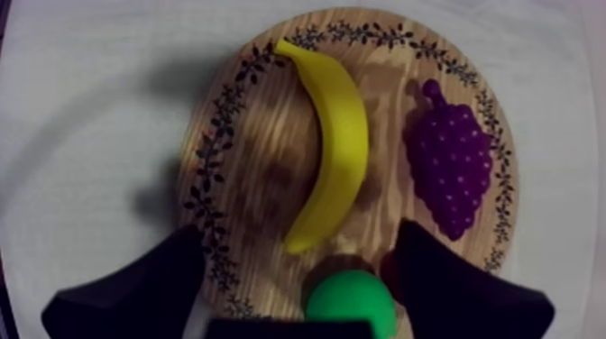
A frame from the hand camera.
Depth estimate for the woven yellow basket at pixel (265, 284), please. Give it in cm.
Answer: There isn't a woven yellow basket in this view.
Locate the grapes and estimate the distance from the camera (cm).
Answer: (450, 167), 24.2cm
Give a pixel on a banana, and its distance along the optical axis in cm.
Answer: (335, 135), 23.0cm
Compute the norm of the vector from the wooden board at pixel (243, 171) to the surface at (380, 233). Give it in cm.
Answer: 11.8cm
